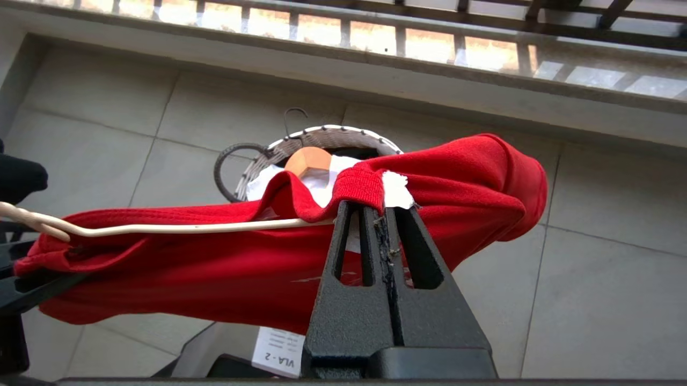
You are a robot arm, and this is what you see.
### quick q: the point at x=66, y=371 under 20 inches from the cam? Answer yes or no.
No

### I'm wondering how far the point at x=266, y=75 is from the point at x=80, y=98. I need it in inches. Number only.
31.3

### What's the camera-distance offset of the point at x=134, y=173 beyond the point at x=656, y=124, in inches? Number only.
17.6

### Looking at this photo, what's the depth of the point at x=571, y=178, in inches? Number only.
35.4

